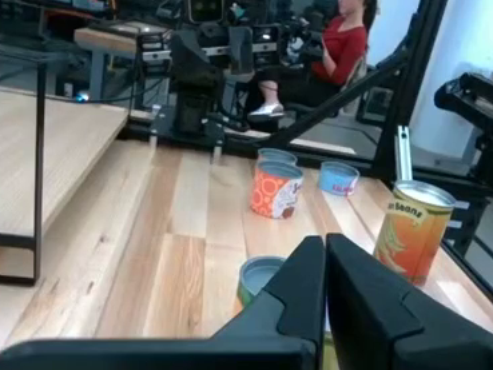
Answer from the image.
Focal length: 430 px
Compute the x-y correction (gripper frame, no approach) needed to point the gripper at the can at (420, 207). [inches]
Move the gripper 5.1 in to the right and 4.9 in down.
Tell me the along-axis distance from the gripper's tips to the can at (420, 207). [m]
Looks like 0.314 m.
